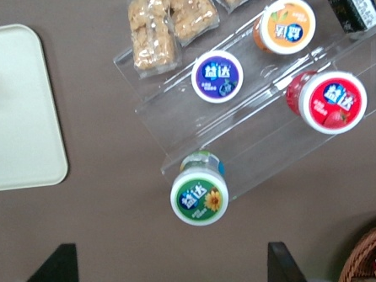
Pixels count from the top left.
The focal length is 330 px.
Say the depth of the green gum at (198, 195). (in inches) No need to be exact. Tell me briefly.
Answer:
Roughly 12 in.
So how far is the green gum at (198, 195) from the spot at (241, 32) (inches)? No need to be exact. Tell me briefly.
Answer:
About 11 in.
distance camera the spot at (335, 187)
(in inches) No need to be exact. Tell me briefly.
Answer:
Somewhere near 21 in.
How far from the camera would you say the spot at (69, 77) is (inches)? No need to be exact. Tell me briefly.
Answer:
21 in, roughly.
Where along the depth axis is the spot at (173, 145), counting from the camera (inches)? No need to be exact. Tell me briefly.
Answer:
I'd estimate 21 in.
Compare the depth of the spot at (335, 39) and the spot at (44, 133); which is closer to the camera? Tell me briefly.
Answer:
The closer one is the spot at (335, 39).
distance the spot at (362, 244) and the spot at (173, 145)
(in inches) No need to be exact. Tell me briefly.
Answer:
Around 13 in.
